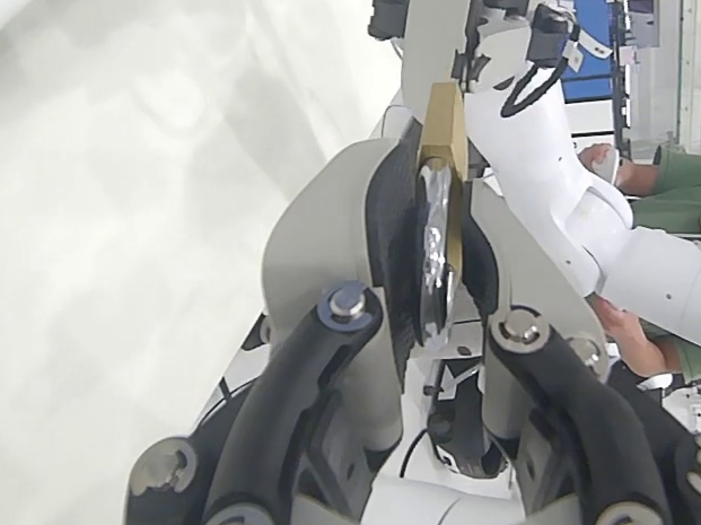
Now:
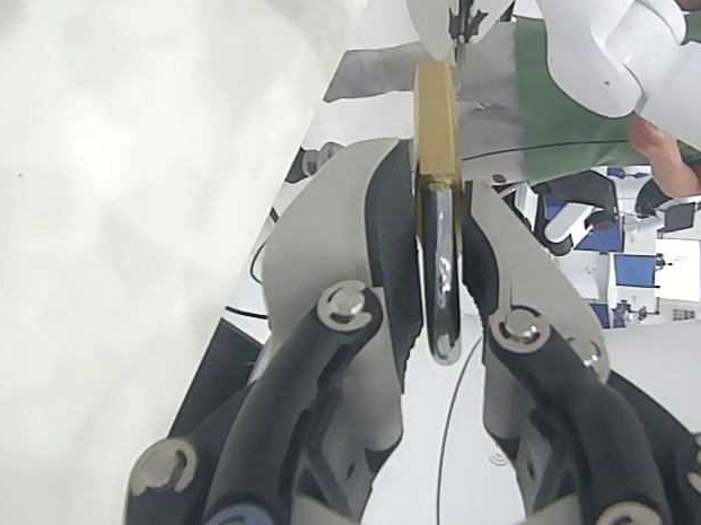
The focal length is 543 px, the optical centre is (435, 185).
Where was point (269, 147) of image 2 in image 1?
[238, 288]
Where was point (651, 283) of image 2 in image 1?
hidden
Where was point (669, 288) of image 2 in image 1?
hidden
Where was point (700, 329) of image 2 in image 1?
hidden
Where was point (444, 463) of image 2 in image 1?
out of view
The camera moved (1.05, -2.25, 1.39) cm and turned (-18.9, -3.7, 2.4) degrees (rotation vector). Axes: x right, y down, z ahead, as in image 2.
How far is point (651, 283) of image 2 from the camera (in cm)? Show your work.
Match in image 1: hidden, so can't triangulate
Depth ≈ 386.8 cm
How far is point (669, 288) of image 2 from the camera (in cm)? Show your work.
Match in image 1: hidden, so can't triangulate
Depth ≈ 436.3 cm
